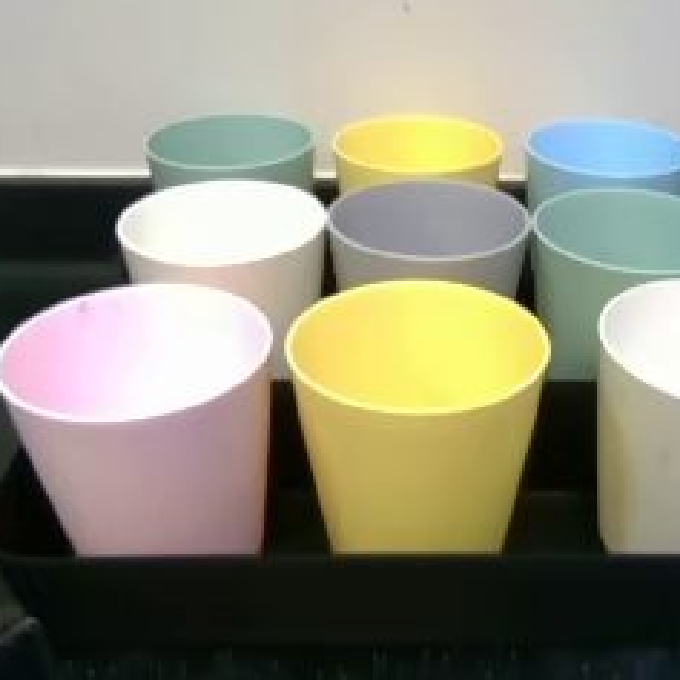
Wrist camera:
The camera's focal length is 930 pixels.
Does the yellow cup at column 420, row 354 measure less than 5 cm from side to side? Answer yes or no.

No.

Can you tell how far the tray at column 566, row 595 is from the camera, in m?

It's roughly 0.265 m from the lens.

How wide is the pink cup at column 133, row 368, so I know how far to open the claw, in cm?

Looks like 6.6 cm.

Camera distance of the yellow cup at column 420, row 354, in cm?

That's 29.4 cm.

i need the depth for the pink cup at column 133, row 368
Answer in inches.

Approximately 11.0 in.

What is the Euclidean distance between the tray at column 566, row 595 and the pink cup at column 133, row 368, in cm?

Approximately 14.5 cm.

